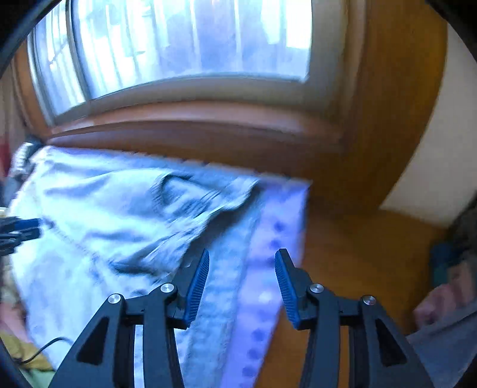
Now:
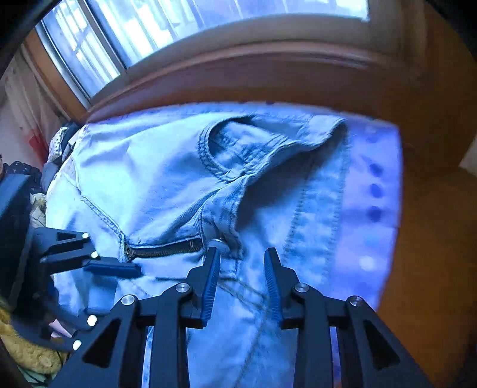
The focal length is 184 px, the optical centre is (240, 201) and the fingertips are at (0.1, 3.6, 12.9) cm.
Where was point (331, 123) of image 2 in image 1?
[248, 184]
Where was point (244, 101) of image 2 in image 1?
[185, 158]
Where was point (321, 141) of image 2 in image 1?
[241, 201]
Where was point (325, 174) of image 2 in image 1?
[238, 230]
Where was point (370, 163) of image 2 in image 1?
[275, 220]
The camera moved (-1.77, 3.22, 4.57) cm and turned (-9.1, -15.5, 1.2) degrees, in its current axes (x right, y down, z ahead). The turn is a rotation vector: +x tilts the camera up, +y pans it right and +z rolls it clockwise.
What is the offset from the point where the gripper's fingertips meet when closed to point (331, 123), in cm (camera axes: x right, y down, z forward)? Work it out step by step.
In image 1: (248, 184)
Lens distortion: too large to triangulate
Estimated depth ≈ 14.3 cm
Right of the camera ≈ 8.4 cm
Down from the camera ≈ -7.2 cm
Offset = (right, down, depth) − fingertips = (8.4, -7.2, 14.3) − (0.1, 3.6, 12.9) = (8.3, -10.8, 1.4) cm
Between the fingers? no
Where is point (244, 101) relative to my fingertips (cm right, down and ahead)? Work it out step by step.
In image 1: (185, 158)
Lens distortion: too large to triangulate
Estimated depth ≈ 23.8 cm
Right of the camera ≈ 0.5 cm
Down from the camera ≈ -14.6 cm
Offset = (right, down, depth) − fingertips = (0.5, -14.6, 23.8) − (0.1, 3.6, 12.9) = (0.4, -18.2, 10.9) cm
Between the fingers? no
